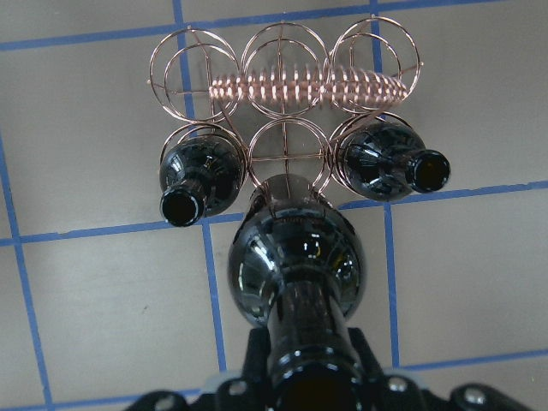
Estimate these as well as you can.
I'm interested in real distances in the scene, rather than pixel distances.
Question: So how far is pixel (32, 151) from pixel (359, 213)? Round it.
Answer: Around 18 in

Question: Say whether pixel (359, 213) is located less than 30 in from the camera that shot this. Yes or no?
Answer: Yes

Question: Pixel (471, 182) — depth? Round it.
Answer: Around 22 in

Question: Tell me how far into the scene pixel (463, 79) sits, measured from the camera. Round it.
Answer: Around 21 in

